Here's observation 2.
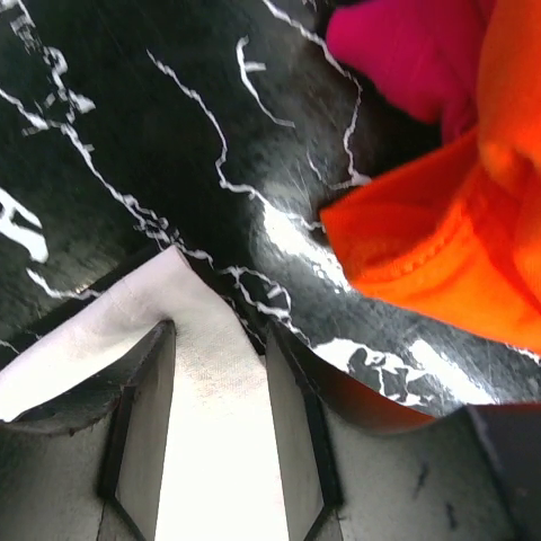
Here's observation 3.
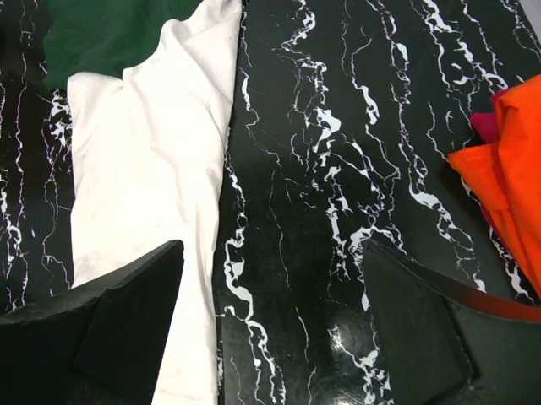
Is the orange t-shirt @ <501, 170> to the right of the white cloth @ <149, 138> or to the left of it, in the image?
right
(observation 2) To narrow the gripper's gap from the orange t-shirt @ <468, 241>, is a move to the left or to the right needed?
right
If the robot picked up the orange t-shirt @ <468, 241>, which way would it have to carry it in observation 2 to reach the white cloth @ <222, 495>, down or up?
down
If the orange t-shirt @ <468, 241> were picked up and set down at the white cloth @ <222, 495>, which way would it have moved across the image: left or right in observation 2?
left
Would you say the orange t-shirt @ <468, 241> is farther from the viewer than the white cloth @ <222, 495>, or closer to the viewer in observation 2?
closer
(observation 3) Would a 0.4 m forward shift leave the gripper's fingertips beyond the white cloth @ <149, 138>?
Yes
